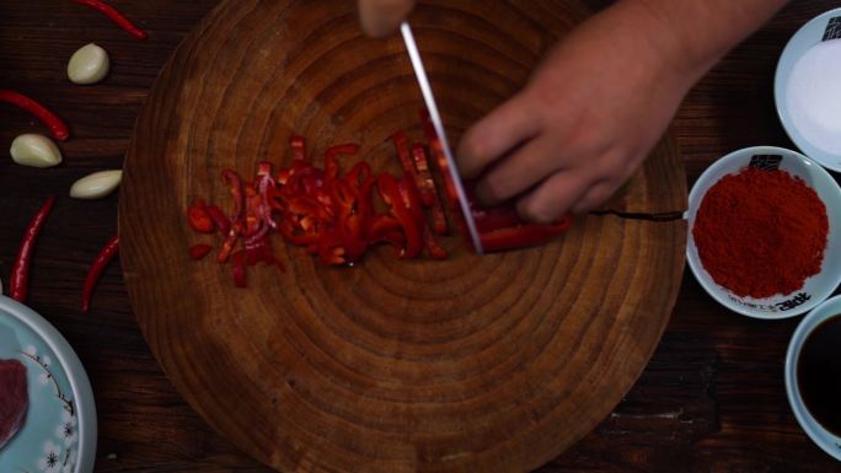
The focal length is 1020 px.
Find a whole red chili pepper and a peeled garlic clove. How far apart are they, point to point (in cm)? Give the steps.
Whole red chili pepper: pixel (27, 252), depth: about 67.6 cm
Peeled garlic clove: pixel (96, 184), depth: about 67.2 cm
Difference across the image: about 6.4 cm
Depth difference = 67.6 - 67.2 = 0.4 cm
Total distance = sqrt(difference across the image^2 + depth difference^2) = sqrt(6.4^2 + 0.4^2) = 6.4 cm
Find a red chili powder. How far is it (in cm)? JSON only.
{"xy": [761, 232], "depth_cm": 64.2}
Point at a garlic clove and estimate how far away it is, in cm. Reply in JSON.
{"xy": [35, 151], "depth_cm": 67.6}
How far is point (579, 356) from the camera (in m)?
0.600
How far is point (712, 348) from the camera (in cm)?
67.3
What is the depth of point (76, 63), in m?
0.690
